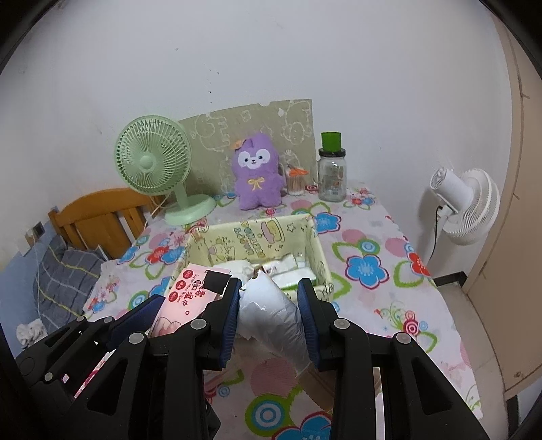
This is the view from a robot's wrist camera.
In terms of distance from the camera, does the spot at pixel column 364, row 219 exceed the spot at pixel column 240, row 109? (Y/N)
N
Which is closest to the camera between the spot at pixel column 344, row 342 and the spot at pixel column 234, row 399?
the spot at pixel column 344, row 342
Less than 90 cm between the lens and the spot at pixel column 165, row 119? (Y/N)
Y
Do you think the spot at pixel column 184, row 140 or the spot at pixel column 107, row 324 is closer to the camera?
the spot at pixel column 107, row 324
